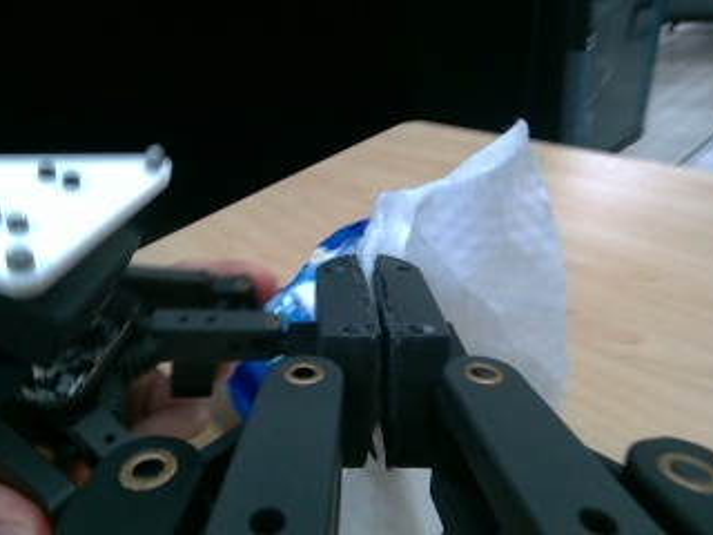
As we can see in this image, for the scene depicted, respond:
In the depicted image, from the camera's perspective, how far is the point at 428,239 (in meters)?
0.13

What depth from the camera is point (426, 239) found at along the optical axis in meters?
0.13

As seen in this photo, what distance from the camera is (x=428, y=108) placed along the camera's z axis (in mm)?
1437

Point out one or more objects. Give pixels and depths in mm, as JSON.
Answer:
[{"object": "white wipe", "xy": [489, 257], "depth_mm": 139}]

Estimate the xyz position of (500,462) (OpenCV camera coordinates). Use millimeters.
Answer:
(16, 22, 55)

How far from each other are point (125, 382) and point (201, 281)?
4.4 cm

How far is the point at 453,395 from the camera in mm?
67

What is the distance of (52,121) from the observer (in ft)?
2.65

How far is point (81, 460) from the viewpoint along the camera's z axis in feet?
0.45

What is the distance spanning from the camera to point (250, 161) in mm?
1119

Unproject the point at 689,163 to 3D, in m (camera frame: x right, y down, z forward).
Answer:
(1.196, -0.374, 1.816)

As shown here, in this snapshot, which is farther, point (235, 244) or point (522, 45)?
point (522, 45)

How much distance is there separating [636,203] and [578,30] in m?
1.08

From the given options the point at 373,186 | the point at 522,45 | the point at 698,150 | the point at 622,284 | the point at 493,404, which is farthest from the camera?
the point at 698,150

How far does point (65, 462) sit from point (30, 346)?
0.04 meters

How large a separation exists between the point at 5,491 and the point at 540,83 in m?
1.47

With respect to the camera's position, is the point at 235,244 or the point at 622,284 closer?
the point at 622,284

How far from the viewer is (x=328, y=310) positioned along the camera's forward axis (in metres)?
0.09
